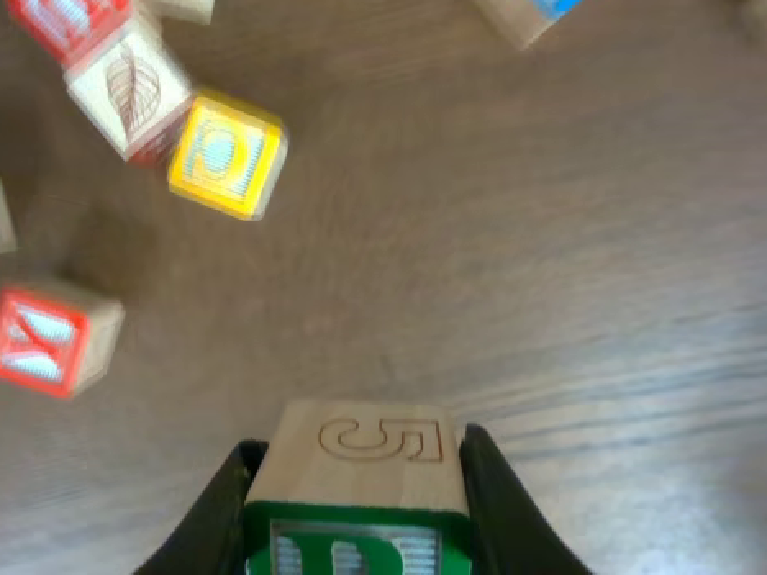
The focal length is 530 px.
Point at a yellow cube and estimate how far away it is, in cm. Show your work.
Location: (230, 151)
Opposite edges: (210, 205), (247, 107)
Size in pixels = sqrt((247 - 210)^2 + (205 - 107)^2) = 105 px
True size: about 3.5 cm
Distance from the camera = focal length * true size / size in pixels = 530 * 3.5 / 105 = 17.7 cm
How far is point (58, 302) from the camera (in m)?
0.181
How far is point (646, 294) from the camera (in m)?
0.215
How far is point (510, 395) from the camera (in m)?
0.218
